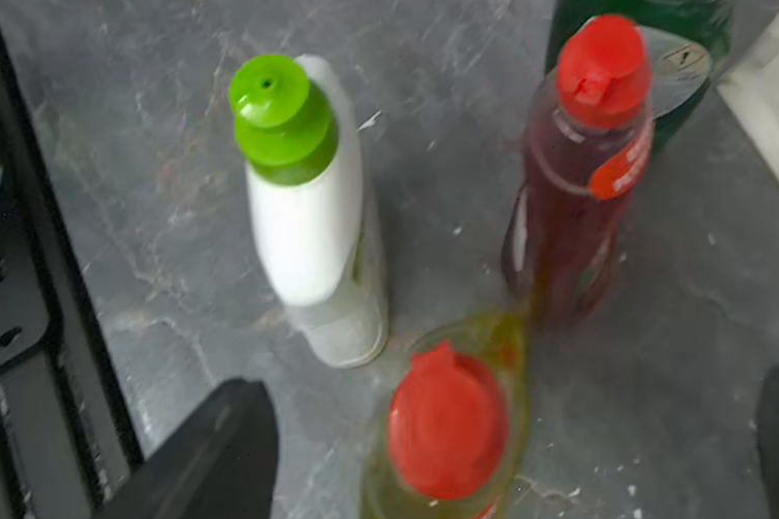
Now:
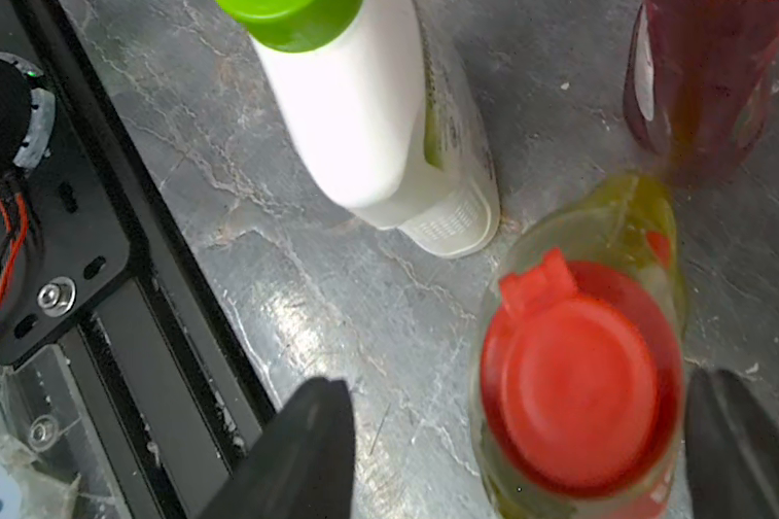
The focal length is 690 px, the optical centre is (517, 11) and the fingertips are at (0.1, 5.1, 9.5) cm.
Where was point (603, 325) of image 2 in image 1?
[472, 388]
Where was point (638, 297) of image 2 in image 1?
[494, 384]
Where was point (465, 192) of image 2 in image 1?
[368, 308]
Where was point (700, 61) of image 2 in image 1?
[557, 231]
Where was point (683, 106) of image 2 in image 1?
[543, 264]
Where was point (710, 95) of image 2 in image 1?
[562, 258]
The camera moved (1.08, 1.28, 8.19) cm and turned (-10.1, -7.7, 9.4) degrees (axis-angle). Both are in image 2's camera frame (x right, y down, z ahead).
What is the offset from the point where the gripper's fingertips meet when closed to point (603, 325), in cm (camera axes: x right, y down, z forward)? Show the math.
Match in image 1: (472, 388)
Lens distortion: small, but non-square pixels can throw off triangulation
Depth by eye ≈ 9.2 cm
Right of the camera ≈ 1.2 cm
Down from the camera ≈ 3.9 cm
From the fingertips = (right, down, depth) - fingertips = (1.2, 3.9, 9.2) - (0.1, 5.1, 9.5) = (1.1, -1.2, -0.3) cm
If I closed now, would that point be between the fingertips? maybe
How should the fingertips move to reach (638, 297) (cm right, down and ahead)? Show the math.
Match in image 1: (494, 384)
Lens distortion: small, but non-square pixels can throw off triangulation
Depth by eye ≈ 10.3 cm
Right of the camera ≈ 1.8 cm
Down from the camera ≈ 4.0 cm
From the fingertips = (right, down, depth) - fingertips = (1.8, 4.0, 10.3) - (0.1, 5.1, 9.5) = (1.7, -1.1, 0.8) cm
If I closed now, would that point be between the fingertips? maybe
